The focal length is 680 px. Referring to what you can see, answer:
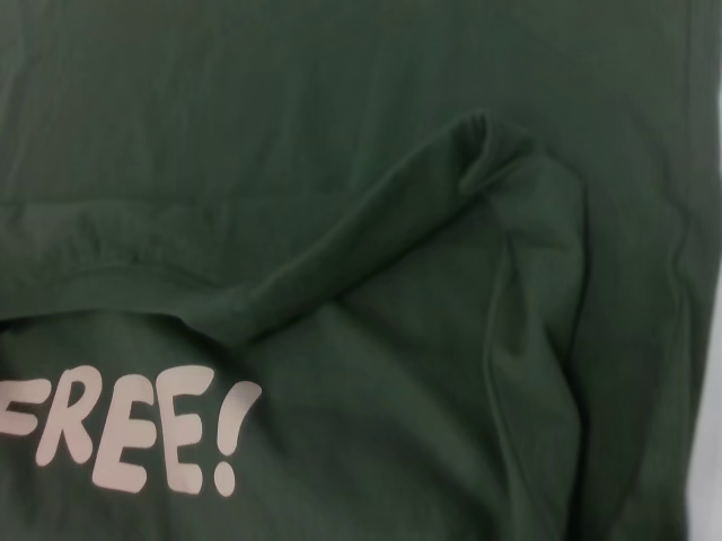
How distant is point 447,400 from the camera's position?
271 mm

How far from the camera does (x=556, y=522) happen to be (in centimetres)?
24.0

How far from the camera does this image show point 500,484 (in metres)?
0.25

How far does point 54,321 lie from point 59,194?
8.7 centimetres

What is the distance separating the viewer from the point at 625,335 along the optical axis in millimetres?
256

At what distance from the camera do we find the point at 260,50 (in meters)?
0.40

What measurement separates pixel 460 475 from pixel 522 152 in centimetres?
13.0

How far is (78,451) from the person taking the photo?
33.7cm

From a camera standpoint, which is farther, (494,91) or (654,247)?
(494,91)

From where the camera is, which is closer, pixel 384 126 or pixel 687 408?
pixel 687 408

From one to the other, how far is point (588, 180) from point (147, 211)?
9.30 inches

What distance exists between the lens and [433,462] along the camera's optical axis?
0.867ft

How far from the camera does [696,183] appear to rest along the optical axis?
26.9 cm

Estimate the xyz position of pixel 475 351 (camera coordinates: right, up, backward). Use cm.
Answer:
(4.3, -3.1, -27.4)

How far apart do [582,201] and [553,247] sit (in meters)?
0.03

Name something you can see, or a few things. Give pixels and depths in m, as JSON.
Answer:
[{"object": "lettering", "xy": [124, 434], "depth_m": 0.329}]

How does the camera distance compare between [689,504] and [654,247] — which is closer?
[689,504]

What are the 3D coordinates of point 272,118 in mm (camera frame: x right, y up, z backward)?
(-52, 84, -373)
